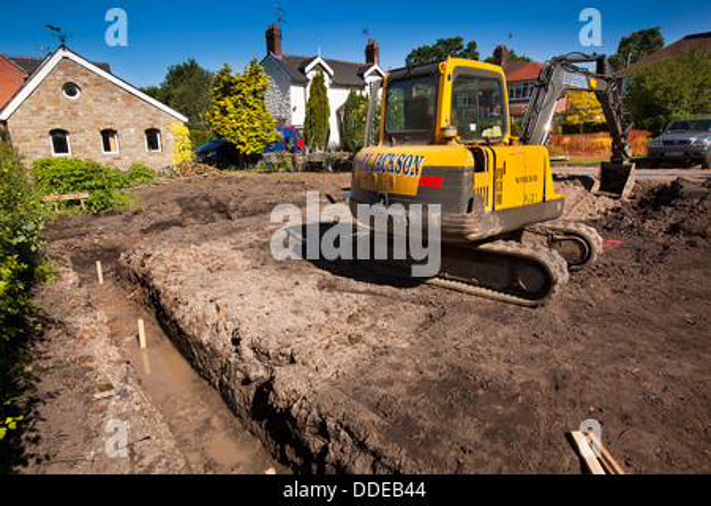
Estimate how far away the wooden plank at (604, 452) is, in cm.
316.0
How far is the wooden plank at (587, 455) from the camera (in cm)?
318.6
